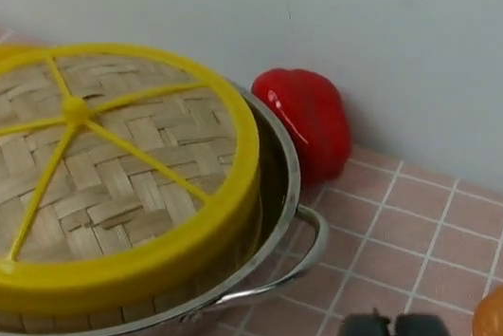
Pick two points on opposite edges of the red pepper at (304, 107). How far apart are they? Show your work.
Physical size ≈ 9.3 cm
Endpoints: (283, 69), (340, 173)
Size in the image = √((340 - 283)² + (173 - 69)²) = 119 px
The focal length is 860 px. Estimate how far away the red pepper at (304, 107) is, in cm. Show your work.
Distance from the camera = focal length · physical size / size in the image = 860 · 9.3 / 119 = 67.2 cm
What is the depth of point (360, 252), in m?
0.635
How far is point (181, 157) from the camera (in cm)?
54.1
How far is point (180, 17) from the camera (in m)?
0.737
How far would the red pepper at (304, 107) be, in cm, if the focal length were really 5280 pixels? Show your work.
Distance from the camera = focal length · physical size / size in the image = 5280 · 9.3 / 119 = 412.6 cm
